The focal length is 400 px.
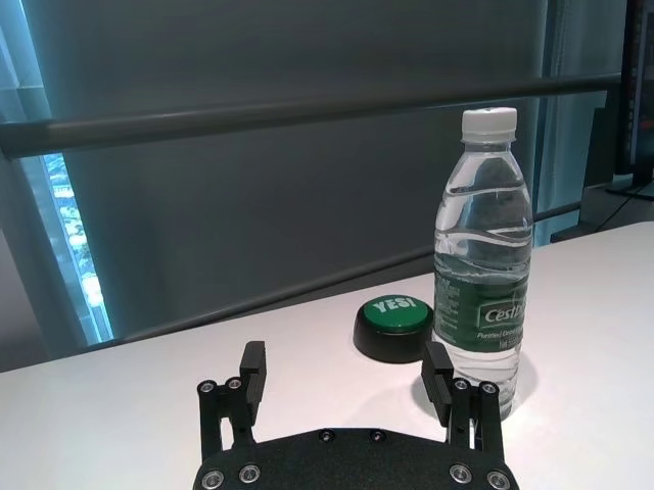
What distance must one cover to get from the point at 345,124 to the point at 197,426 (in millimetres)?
777

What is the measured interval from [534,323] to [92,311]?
2.700 feet

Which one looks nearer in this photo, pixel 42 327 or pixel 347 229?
pixel 42 327

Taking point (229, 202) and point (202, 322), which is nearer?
point (202, 322)

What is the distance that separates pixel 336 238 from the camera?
1.039 meters

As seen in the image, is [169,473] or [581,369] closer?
[169,473]

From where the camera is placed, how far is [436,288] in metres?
0.291

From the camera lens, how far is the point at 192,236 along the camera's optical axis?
34.45 inches

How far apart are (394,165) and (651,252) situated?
60.9 cm

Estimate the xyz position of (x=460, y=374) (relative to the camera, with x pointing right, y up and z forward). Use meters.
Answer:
(0.101, -0.091, 0.292)

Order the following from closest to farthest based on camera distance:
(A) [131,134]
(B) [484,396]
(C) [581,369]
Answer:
1. (B) [484,396]
2. (C) [581,369]
3. (A) [131,134]

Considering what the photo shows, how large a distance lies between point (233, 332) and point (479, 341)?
0.900ft

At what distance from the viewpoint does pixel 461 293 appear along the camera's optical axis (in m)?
0.271

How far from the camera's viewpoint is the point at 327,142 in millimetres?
941

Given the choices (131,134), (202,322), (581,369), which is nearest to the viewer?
(581,369)

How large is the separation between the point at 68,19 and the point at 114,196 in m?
0.304

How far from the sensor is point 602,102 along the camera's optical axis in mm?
1130

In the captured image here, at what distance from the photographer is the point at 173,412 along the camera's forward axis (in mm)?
345

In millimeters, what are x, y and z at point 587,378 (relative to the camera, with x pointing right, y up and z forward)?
(227, -111, 341)

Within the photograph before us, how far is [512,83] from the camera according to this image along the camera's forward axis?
896mm

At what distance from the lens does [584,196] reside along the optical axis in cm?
114.8

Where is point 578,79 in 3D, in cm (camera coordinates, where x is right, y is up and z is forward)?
(63.6, 42.3, 98.4)

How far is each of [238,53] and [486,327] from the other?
0.748 metres
